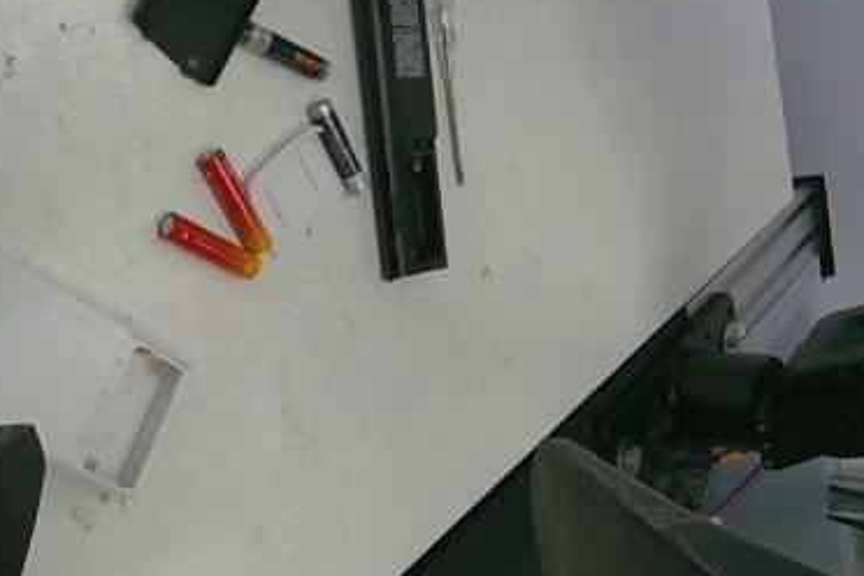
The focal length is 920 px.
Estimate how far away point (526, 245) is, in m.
0.491
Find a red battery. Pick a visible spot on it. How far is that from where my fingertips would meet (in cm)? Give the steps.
Where the fingertips would meet: pixel (282, 455), depth: about 14.9 cm
Red battery: pixel (175, 228), depth: about 32.9 cm
Ahead = object depth - fingertip depth = 32.9 - 14.9 = 18.0 cm
Right of the fingertips: about -4.5 cm
Down from the fingertips: about -6.0 cm
Distance = sqrt(ahead^2 + right^2 + down^2) = sqrt(18.0^2 + (-4.5)^2 + (-6.0)^2) = 19.5 cm
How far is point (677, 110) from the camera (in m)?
0.604
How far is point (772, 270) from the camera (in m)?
0.722
